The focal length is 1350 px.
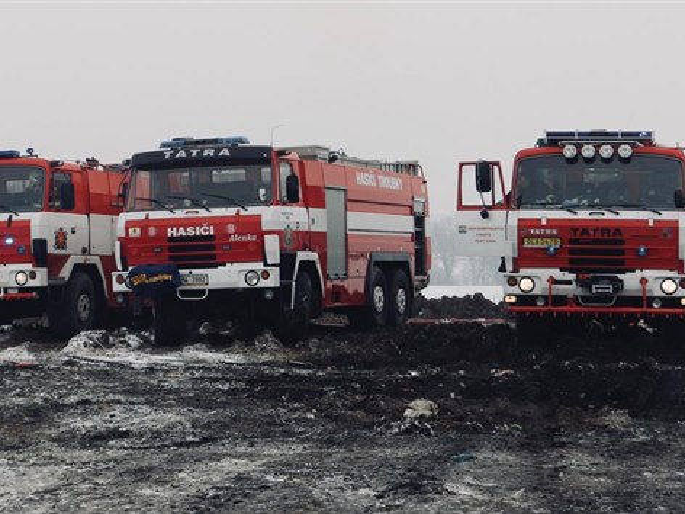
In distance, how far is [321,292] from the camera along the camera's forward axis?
792 inches

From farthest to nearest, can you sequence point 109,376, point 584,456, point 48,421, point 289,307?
point 289,307, point 109,376, point 48,421, point 584,456

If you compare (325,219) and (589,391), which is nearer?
(589,391)

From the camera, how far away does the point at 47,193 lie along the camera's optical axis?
20.0 meters

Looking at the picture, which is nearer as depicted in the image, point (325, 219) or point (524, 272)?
point (524, 272)

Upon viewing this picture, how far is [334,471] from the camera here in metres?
8.97

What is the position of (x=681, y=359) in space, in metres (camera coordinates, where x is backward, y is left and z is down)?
(-16.15, -4.02, 1.21)

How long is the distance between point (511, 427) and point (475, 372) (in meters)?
3.97

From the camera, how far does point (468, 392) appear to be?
12875mm

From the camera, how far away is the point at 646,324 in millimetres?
18359

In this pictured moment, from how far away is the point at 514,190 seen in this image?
16.9 metres

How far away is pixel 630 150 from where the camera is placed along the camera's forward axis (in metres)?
16.6

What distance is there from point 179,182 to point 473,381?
21.5 feet

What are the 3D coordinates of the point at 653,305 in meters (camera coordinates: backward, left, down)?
(-16.46, -3.77, 0.59)

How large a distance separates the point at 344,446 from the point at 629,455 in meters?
2.06

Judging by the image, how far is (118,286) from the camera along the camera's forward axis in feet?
62.1

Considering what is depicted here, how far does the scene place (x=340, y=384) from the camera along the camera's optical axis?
45.9 feet

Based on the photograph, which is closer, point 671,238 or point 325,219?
point 671,238

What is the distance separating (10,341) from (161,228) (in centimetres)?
342

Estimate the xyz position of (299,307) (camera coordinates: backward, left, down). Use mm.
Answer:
(-19023, 602, 703)

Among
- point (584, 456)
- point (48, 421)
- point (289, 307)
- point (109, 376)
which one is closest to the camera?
point (584, 456)

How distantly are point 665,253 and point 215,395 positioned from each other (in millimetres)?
6283

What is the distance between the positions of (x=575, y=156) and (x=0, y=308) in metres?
9.61
